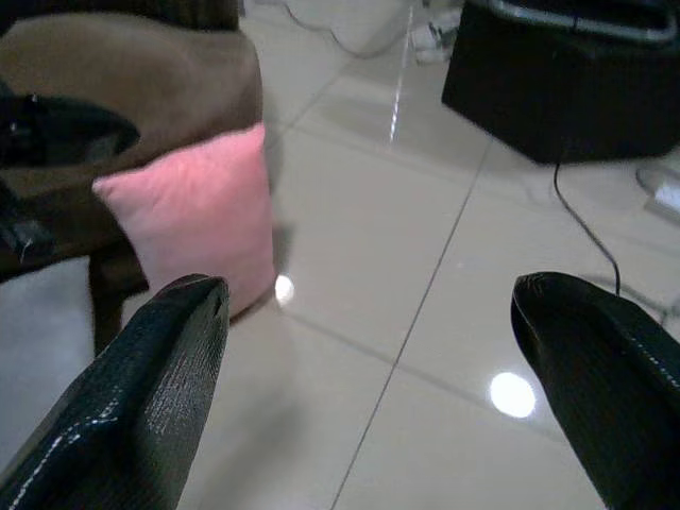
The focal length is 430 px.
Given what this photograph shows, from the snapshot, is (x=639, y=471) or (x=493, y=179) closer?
(x=639, y=471)

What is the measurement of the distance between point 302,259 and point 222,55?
1.442 feet

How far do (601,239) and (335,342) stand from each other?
2.276 ft

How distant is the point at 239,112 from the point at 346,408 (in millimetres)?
578

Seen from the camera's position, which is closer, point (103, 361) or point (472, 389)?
point (103, 361)

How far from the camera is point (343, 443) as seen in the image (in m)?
0.73

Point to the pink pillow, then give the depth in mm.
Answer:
(203, 218), 638 mm

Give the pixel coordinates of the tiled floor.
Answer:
(425, 267)

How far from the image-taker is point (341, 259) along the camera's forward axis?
970 millimetres

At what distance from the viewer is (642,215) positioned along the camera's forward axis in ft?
3.56

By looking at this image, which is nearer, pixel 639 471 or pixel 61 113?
pixel 639 471

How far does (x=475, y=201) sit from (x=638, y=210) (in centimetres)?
41.4

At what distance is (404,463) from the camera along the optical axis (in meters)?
0.72

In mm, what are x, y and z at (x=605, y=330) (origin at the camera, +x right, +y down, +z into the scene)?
(44, 13, 71)

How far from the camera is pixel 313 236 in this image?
39.76 inches

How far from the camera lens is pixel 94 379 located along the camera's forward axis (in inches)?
2.37

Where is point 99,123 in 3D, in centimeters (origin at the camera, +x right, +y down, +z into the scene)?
(-13.6, -7.3, 24.6)

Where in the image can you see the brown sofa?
[139,74]

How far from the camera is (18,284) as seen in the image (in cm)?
68.3

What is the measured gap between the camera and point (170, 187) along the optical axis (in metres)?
0.61
